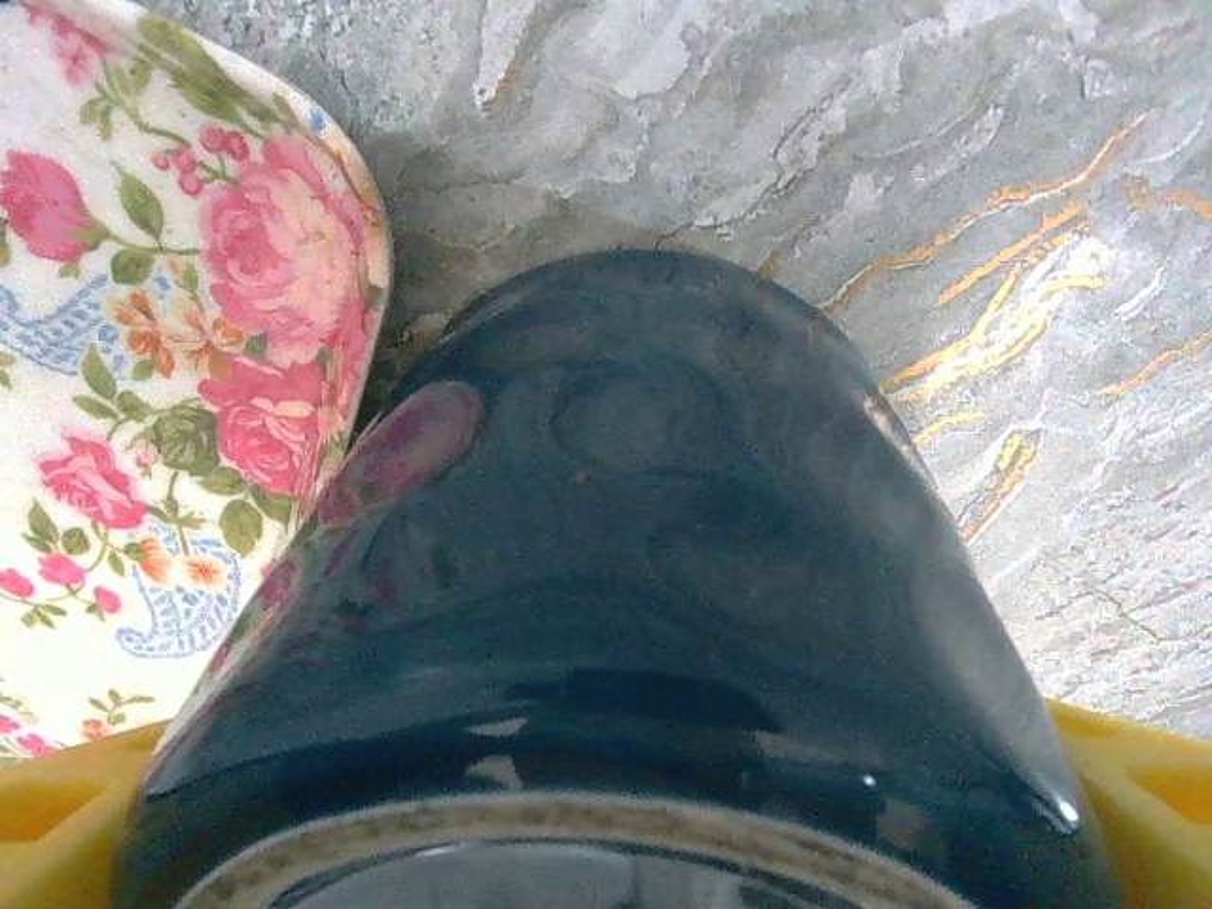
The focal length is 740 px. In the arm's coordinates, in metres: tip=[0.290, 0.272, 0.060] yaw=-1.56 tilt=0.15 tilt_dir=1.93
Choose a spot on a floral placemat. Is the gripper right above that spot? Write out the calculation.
Floral placemat: pixel (196, 250)
Spot straight below the gripper: (648, 533)
Gap right in the picture: about -0.070 m
Gap up in the picture: about 0.051 m
Picture right, in the arm's axes = (cos(yaw), sin(yaw)) = (cos(-1.56), sin(-1.56)) = (0.011, -1.000)
Picture up, in the arm's axes = (-sin(yaw), cos(yaw)) = (1.000, 0.011)
Move = gap right * picture right + gap up * picture up = -0.070 * (0.011, -1.000) + 0.051 * (1.000, 0.011) = (0.050, 0.071) m
Target = tip + move = (0.290, 0.272) + (0.050, 0.071) = (0.340, 0.343) m
Length of the move = sqrt(0.050^2 + 0.071^2) = 0.087 m
Lined up (within 0.02 m)? 0.087 >= 0.02, so no
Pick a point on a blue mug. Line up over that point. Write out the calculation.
Blue mug: pixel (595, 686)
Spot straight below the gripper: (648, 533)
Gap right in the picture: about 0.002 m
Gap up in the picture: about 0.036 m (measured in the arm's xy plane; from this camera angle, the point appears below the landing spot)
Picture right, in the arm's axes = (cos(yaw), sin(yaw)) = (cos(-1.56), sin(-1.56)) = (0.011, -1.000)
Picture up, in the arm's axes = (-sin(yaw), cos(yaw)) = (1.000, 0.011)
Move = gap right * picture right + gap up * picture up = 0.002 * (0.011, -1.000) + 0.036 * (1.000, 0.011) = (0.036, -0.002) m
Target = tip + move = (0.290, 0.272) + (0.036, -0.002) = (0.326, 0.270) m
Length of the move = sqrt(0.036^2 + (-0.002)^2) = 0.036 m
Already lined up (within 0.02 m)? 0.036 >= 0.02, so no
